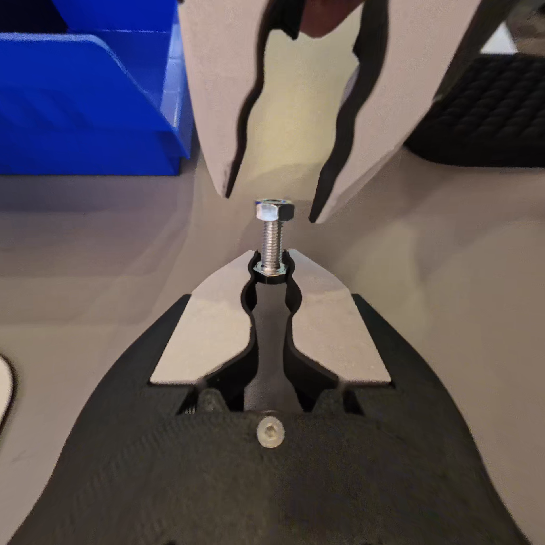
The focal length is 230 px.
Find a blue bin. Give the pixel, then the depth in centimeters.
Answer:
[73, 103], 12.9 centimeters

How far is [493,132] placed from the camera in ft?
0.653

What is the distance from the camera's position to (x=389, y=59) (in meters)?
0.068

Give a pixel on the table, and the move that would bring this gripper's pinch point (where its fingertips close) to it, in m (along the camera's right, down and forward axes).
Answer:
(442, 265), offset (0.136, 0.005, 0.041)

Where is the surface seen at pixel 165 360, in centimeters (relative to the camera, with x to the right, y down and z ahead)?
(-3.2, 2.6, 6.7)

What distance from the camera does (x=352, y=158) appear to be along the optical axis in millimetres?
84

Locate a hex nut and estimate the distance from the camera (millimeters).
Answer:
(274, 210), 95 millimeters

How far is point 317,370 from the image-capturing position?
0.065 m

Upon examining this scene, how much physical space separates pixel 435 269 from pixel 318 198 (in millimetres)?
140

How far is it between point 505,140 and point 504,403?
211 millimetres

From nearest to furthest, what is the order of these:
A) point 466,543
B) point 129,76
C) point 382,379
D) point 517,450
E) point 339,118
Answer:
point 466,543 < point 382,379 < point 339,118 < point 129,76 < point 517,450

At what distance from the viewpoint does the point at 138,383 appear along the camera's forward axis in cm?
6.2

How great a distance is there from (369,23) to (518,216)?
0.225m

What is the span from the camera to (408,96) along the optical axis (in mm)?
74

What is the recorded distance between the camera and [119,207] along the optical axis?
0.190 metres

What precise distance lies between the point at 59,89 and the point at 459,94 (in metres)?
0.309

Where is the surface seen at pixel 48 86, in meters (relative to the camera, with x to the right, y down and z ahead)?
(-0.117, -0.097, 0.119)

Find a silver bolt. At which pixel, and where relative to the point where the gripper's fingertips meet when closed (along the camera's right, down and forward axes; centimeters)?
(272, 244), offset (0.0, -0.2, -3.8)

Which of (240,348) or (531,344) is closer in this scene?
(240,348)

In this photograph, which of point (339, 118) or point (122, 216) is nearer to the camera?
point (339, 118)

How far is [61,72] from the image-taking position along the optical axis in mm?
112
